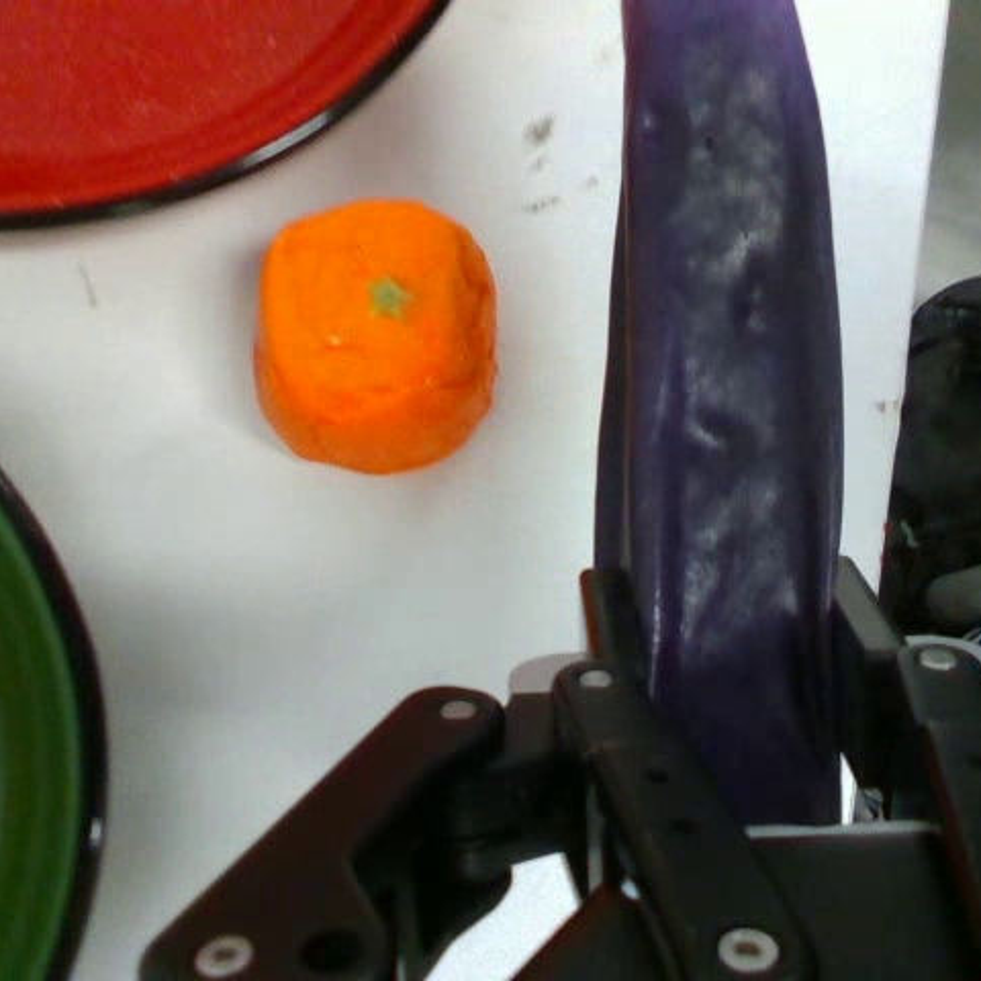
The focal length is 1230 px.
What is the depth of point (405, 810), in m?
0.127
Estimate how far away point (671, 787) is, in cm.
11.8
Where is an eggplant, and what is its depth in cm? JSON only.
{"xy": [726, 452], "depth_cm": 18.2}
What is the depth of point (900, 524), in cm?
70.4
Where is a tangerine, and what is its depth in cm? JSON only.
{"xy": [375, 334], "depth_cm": 26.1}
